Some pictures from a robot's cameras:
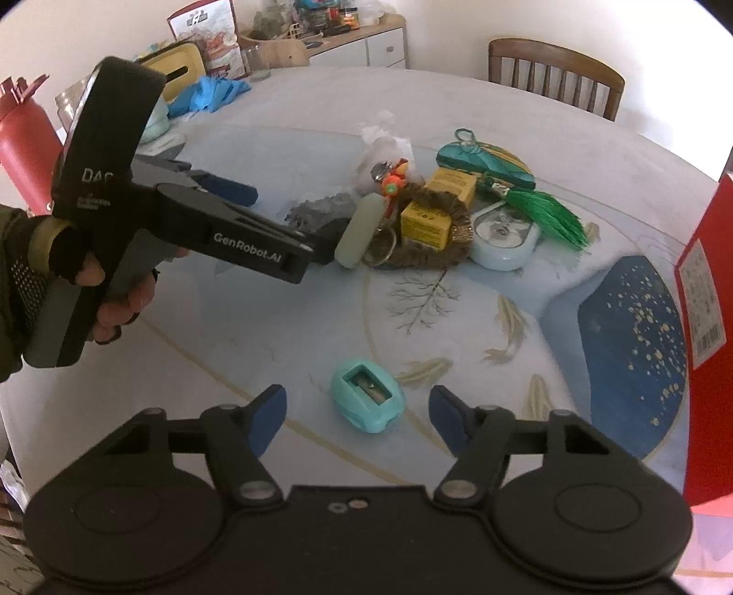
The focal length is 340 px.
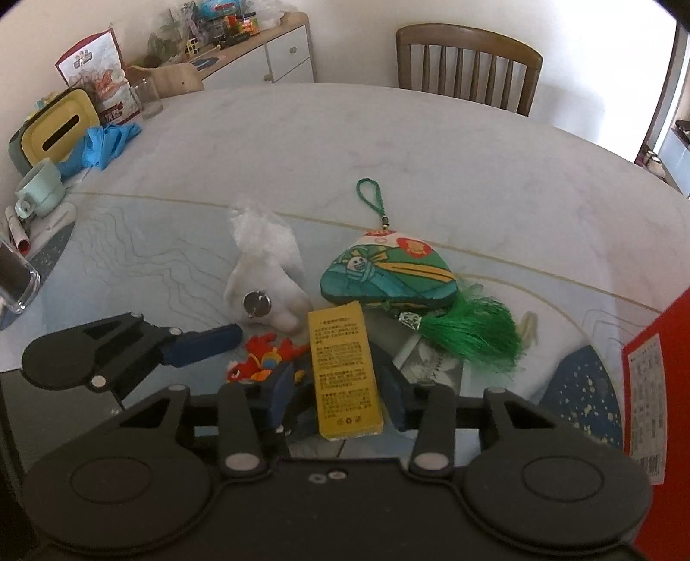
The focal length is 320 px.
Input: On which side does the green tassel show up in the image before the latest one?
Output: right
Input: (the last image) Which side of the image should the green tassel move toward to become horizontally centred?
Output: left
